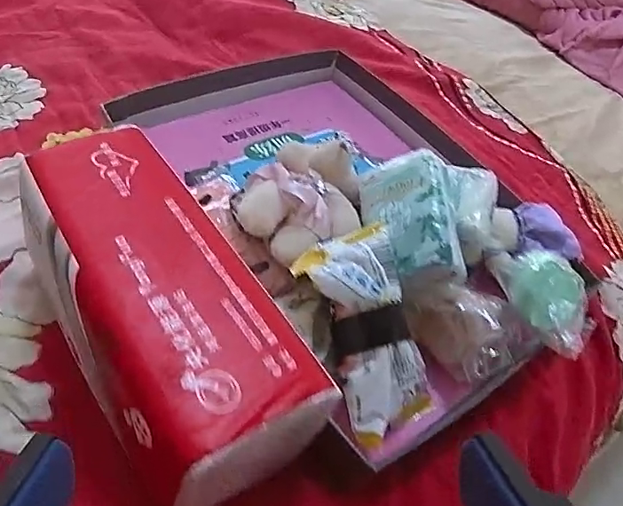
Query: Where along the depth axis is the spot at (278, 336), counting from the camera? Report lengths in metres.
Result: 0.212 metres
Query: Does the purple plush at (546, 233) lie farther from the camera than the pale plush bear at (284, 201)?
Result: Yes
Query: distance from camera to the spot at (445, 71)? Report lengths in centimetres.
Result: 54.5 centimetres
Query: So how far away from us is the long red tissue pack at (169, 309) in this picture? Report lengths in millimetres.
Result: 206 millimetres
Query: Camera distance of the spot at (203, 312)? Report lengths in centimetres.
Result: 21.0 centimetres
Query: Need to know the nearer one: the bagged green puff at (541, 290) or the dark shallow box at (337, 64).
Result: The bagged green puff
